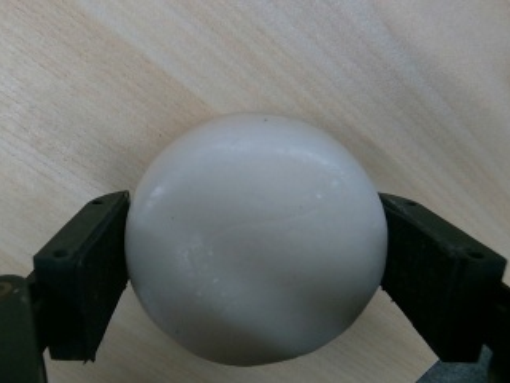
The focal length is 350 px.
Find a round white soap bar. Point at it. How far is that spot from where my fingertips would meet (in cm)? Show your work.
Where the fingertips would meet: pixel (246, 211), depth ≈ 11.2 cm
Round white soap bar: pixel (255, 227), depth ≈ 6.8 cm
Forward = object depth − fingertip depth = 6.8 − 11.2 = -4.4 cm
Right of the fingertips ≈ -0.2 cm
Down from the fingertips ≈ 0.1 cm
Straight-line distance = √(forward² + right² + down²) = √((-4.4)² + (-0.2)² + 0.1²) = 4.4 cm
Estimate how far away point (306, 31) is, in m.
0.102
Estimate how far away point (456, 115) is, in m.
0.109
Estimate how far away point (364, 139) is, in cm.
11.1
